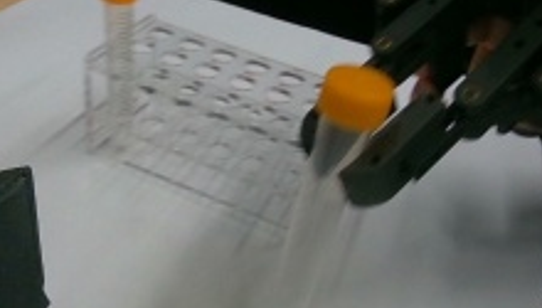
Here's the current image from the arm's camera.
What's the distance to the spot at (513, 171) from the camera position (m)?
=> Roughly 0.43 m.
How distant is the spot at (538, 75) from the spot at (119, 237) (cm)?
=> Straight line: 23 cm.
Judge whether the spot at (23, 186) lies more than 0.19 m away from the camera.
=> Nope.
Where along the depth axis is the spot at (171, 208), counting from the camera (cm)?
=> Looks like 33 cm.
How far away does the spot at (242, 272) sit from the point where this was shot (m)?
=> Around 0.30 m.
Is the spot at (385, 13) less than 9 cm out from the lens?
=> Nope.
